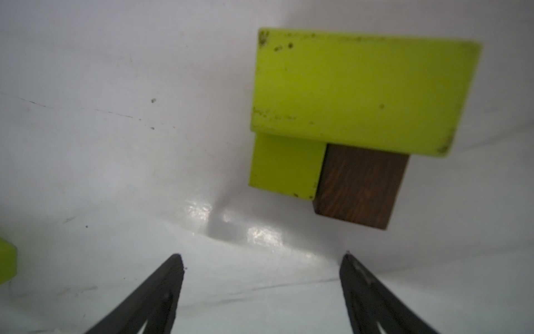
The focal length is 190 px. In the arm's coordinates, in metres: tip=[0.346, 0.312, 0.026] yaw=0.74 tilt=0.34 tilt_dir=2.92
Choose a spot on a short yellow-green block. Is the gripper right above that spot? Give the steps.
Short yellow-green block: pixel (286, 165)
Going straight down, the gripper lands at: (263, 248)
Error right in the image ~ 0.013 m
Error up in the image ~ 0.049 m
Image right, in the arm's axes = (cos(yaw), sin(yaw)) = (cos(0.74), sin(0.74)) = (0.738, 0.674)
Image up, in the arm's axes = (-sin(yaw), cos(yaw)) = (-0.674, 0.738)
Move = error right * image right + error up * image up = 0.013 * (0.738, 0.674) + 0.049 * (-0.674, 0.738) = (-0.023, 0.045) m
New position = tip + move = (0.346, 0.312) + (-0.023, 0.045) = (0.323, 0.357) m
Distance to move = sqrt((-0.023)**2 + 0.045**2) = 0.051 m
Lined up (within 0.02 m)? 0.051 >= 0.02, so no
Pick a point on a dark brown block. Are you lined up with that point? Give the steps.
Dark brown block: pixel (361, 185)
Going straight down, the gripper lands at: (263, 248)
Error right in the image ~ 0.043 m
Error up in the image ~ 0.044 m
Image right, in the arm's axes = (cos(yaw), sin(yaw)) = (cos(0.74), sin(0.74)) = (0.738, 0.674)
Image up, in the arm's axes = (-sin(yaw), cos(yaw)) = (-0.674, 0.738)
Move = error right * image right + error up * image up = 0.043 * (0.738, 0.674) + 0.044 * (-0.674, 0.738) = (0.002, 0.061) m
New position = tip + move = (0.346, 0.312) + (0.002, 0.061) = (0.348, 0.373) m
Distance to move = sqrt(0.002**2 + 0.061**2) = 0.061 m
Lined up (within 0.02 m)? 0.061 >= 0.02, so no
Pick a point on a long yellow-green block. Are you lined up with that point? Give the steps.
Long yellow-green block: pixel (361, 92)
Going straight down, the gripper lands at: (263, 248)
Error right in the image ~ 0.034 m
Error up in the image ~ 0.074 m
Image right, in the arm's axes = (cos(yaw), sin(yaw)) = (cos(0.74), sin(0.74)) = (0.738, 0.674)
Image up, in the arm's axes = (-sin(yaw), cos(yaw)) = (-0.674, 0.738)
Move = error right * image right + error up * image up = 0.034 * (0.738, 0.674) + 0.074 * (-0.674, 0.738) = (-0.025, 0.078) m
New position = tip + move = (0.346, 0.312) + (-0.025, 0.078) = (0.321, 0.390) m
Distance to move = sqrt((-0.025)**2 + 0.078**2) = 0.082 m
Lined up (within 0.02 m)? 0.082 >= 0.02, so no
